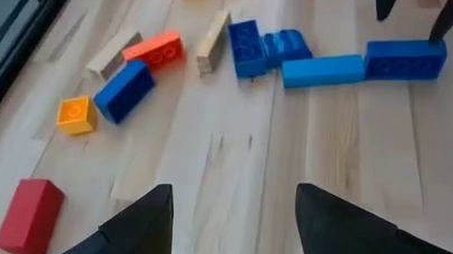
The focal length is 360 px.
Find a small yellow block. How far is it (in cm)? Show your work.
Position in the image: (77, 109)
Opposite edges: (58, 115), (96, 115)
Apparent size = 96 - 58 = 38 px
Actual size: about 3.8 cm
Distance from the camera = focal length * actual size / apparent size = 360 * 3.8 / 38 = 36.0 cm
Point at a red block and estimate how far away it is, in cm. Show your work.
Position in the image: (35, 207)
Opposite edges: (9, 208), (53, 225)
Apparent size = sqrt((53 - 9)^2 + (225 - 208)^2) = 47 px
Actual size: about 4.0 cm
Distance from the camera = focal length * actual size / apparent size = 360 * 4.0 / 47 = 30.6 cm
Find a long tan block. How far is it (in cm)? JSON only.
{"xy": [210, 50], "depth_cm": 38.1}
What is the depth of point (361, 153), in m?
0.305
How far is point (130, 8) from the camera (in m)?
0.495
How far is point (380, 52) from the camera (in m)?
0.324
